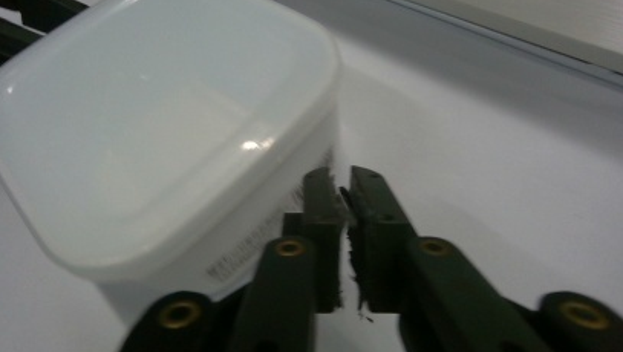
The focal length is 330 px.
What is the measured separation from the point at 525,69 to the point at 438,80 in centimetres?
4.5

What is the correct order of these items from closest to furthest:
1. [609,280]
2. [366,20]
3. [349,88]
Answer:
1. [609,280]
2. [349,88]
3. [366,20]

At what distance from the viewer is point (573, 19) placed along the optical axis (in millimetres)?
170

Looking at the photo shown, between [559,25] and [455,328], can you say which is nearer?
[455,328]

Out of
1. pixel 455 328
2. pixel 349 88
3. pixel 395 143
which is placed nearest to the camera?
pixel 455 328

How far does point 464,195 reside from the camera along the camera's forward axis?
0.488 ft

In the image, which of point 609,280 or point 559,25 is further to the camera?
point 559,25

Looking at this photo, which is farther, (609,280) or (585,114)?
(585,114)

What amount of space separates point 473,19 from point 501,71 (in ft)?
0.118

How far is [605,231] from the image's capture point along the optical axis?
0.132m

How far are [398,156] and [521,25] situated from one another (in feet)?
0.325

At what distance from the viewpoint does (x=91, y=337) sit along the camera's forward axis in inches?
5.63

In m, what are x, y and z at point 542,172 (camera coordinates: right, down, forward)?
(0.104, -0.002, 0.148)

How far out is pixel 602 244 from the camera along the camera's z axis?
5.10 inches

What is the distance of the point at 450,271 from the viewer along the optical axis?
0.066 meters

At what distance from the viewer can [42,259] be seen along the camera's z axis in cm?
16.4

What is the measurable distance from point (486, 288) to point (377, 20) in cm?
19.7

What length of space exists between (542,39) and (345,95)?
10.6cm

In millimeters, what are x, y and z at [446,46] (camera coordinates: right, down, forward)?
(79, -76, 195)

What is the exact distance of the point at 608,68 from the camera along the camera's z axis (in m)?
0.161

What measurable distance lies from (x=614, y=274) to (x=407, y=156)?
0.295 ft

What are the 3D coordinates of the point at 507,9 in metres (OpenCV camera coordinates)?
(0.107, -0.091, 0.181)

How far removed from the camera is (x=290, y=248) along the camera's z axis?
0.076 m
